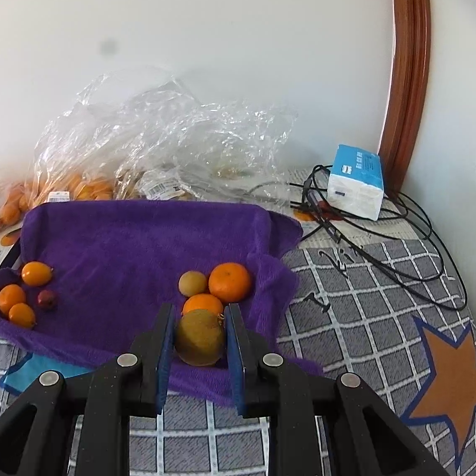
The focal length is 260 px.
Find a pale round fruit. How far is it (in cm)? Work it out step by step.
Position in the image: (192, 283)
Edge pixels: (178, 287), (207, 280)
Apparent size = √((207 - 178)² + (287 - 280)²) = 30 px
Real size ≈ 2.9 cm
Depth = focal length × real size / apparent size = 260 × 2.9 / 30 = 25.1 cm
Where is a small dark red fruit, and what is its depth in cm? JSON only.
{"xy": [47, 299], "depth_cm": 24.7}
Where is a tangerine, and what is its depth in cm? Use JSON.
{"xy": [230, 281], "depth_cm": 23.7}
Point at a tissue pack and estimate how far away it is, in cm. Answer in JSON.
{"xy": [356, 181], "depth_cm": 30.8}
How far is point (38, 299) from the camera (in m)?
0.24
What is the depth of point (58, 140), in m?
0.36
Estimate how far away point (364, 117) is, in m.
0.39
